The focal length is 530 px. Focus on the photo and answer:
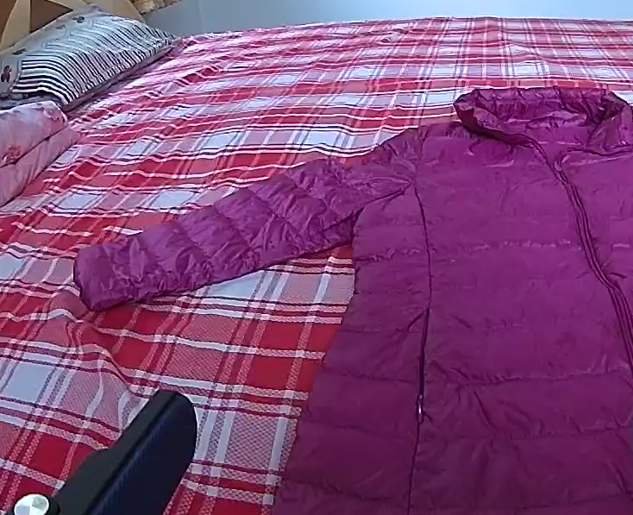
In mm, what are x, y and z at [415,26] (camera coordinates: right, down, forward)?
(263, -657, 1389)

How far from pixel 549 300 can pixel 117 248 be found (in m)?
0.43

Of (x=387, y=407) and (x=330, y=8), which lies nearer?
(x=387, y=407)

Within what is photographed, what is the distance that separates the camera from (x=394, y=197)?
0.55 meters

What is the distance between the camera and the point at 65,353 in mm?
431

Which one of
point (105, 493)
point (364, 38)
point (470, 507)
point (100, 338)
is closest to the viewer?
point (105, 493)

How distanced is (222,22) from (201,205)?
88.59 inches

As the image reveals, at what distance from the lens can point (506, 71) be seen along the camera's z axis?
94.4cm

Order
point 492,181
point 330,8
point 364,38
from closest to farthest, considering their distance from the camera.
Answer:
point 492,181
point 364,38
point 330,8

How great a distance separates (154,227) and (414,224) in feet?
0.96

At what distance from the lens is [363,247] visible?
1.612 ft

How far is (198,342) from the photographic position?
1.420 ft

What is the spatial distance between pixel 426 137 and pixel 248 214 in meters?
0.25

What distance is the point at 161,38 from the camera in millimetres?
1513

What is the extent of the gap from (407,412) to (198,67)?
1167 millimetres

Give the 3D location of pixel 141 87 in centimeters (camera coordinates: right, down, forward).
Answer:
(-44.0, -40.3, 120.1)

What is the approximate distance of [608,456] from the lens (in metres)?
0.27

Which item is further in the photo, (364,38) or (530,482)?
(364,38)

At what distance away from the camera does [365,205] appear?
0.54m

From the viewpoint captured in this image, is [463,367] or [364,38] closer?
[463,367]

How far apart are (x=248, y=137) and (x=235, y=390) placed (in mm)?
501

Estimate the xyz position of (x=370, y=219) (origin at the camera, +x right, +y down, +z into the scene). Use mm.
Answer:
(53, -37, 520)

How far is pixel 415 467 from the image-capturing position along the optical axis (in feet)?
0.99
